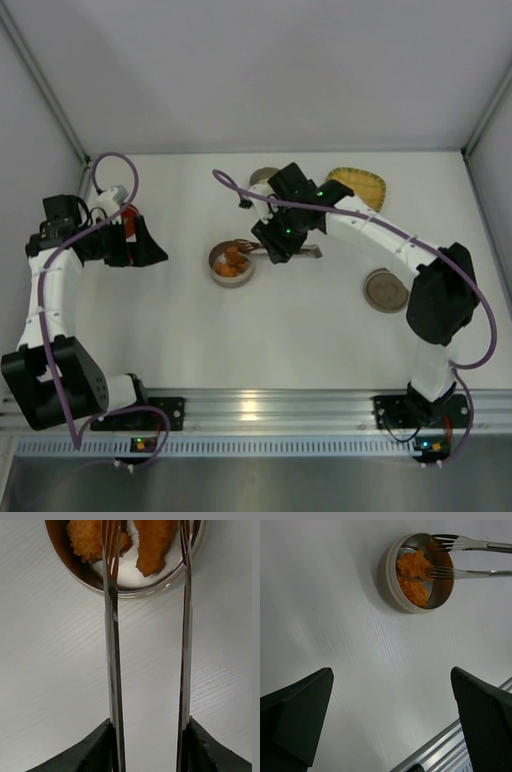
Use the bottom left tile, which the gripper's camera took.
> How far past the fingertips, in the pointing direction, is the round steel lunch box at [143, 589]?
Approx. 12.6 cm.
